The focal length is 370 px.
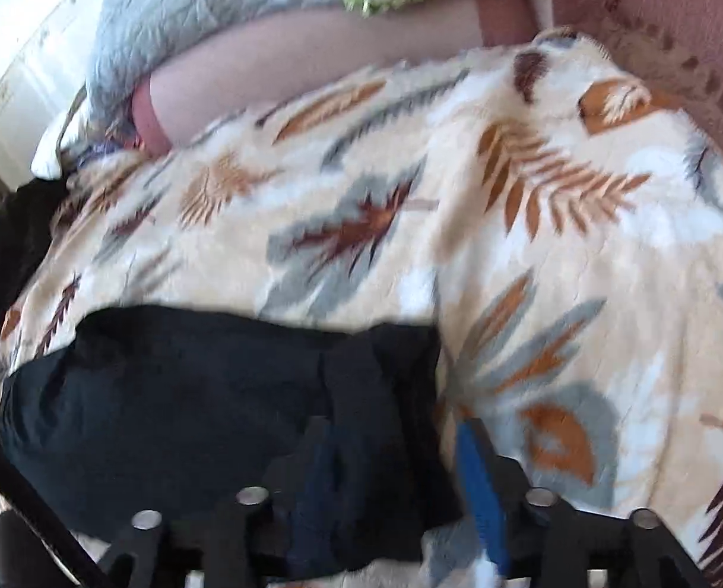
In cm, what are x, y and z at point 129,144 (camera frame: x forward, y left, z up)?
(63.8, 51.7, 34.1)

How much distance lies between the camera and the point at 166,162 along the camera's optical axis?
551 mm

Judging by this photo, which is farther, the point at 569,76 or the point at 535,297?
the point at 569,76

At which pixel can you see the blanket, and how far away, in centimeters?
[608,255], 18.8 centimeters

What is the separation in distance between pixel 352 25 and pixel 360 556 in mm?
646

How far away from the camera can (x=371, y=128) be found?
14.27 inches

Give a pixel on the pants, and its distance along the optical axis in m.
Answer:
[192, 409], 0.208 m

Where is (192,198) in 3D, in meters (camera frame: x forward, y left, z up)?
(0.406, 0.209, 0.120)

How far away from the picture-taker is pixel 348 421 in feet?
0.498

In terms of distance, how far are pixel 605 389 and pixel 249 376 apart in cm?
19.6

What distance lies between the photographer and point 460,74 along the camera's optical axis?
39.3 cm

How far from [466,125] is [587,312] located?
0.177 metres

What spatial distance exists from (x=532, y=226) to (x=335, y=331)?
0.145 meters

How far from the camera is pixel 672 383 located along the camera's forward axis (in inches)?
5.02

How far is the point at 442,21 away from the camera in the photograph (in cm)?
45.5

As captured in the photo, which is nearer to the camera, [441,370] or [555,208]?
[441,370]

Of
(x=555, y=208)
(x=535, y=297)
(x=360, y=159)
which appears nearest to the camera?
(x=535, y=297)

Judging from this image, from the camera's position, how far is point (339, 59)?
0.517m

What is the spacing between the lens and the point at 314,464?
0.283 feet
